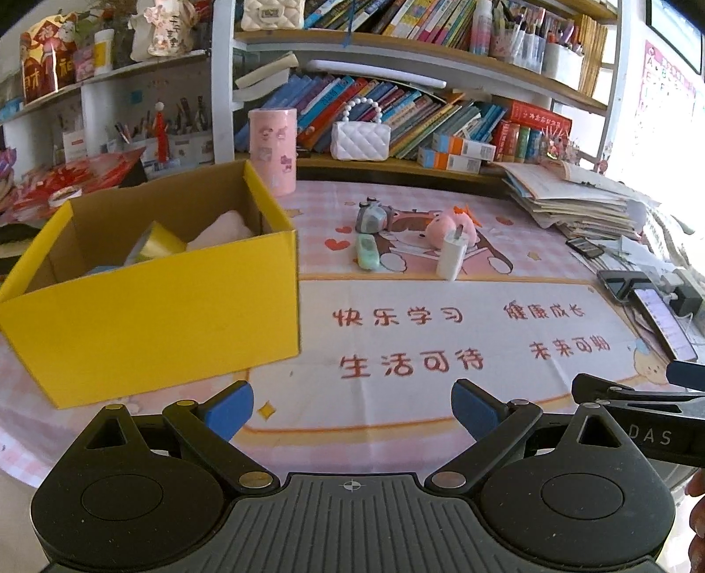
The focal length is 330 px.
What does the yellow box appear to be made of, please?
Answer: It looks like cardboard.
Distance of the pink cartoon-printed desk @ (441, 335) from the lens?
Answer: approx. 32.1 centimeters
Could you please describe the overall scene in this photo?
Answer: A desk with a pink checked, cartoon-printed cover holds a yellow box, a pink patterned cup, a few small items and a pile of papers. Behind it are shelves filled with books and other belongings. Black gripper parts with blue pads are visible in the foreground.
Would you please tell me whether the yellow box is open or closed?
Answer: The yellow box is open at the top.
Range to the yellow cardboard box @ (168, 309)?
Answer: approx. 19.7 centimeters
